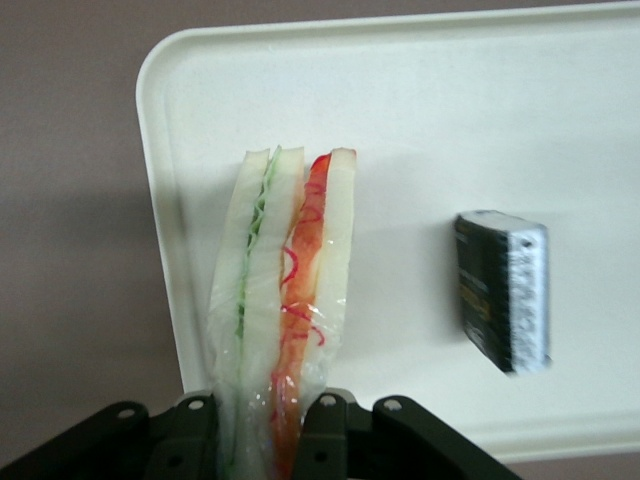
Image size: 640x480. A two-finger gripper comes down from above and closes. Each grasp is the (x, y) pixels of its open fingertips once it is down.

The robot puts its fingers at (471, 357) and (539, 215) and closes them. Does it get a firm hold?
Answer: Yes

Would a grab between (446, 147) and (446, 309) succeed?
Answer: No

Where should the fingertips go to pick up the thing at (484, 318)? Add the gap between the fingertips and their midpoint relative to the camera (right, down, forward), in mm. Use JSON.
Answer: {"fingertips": [[470, 358], [522, 208]], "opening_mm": 90, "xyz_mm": [96, 23, 216]}

